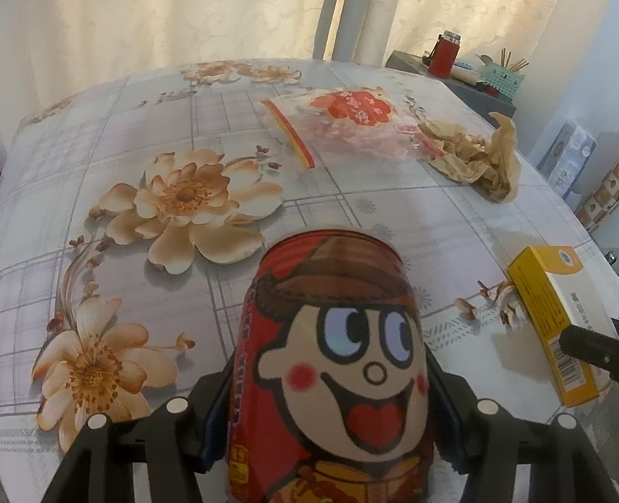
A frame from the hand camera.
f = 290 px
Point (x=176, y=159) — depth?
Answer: about 206 mm
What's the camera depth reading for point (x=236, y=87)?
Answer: about 302 mm
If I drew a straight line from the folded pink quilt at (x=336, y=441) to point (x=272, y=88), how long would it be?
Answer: not visible
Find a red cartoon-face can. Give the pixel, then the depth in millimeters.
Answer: (x=333, y=381), 66 mm
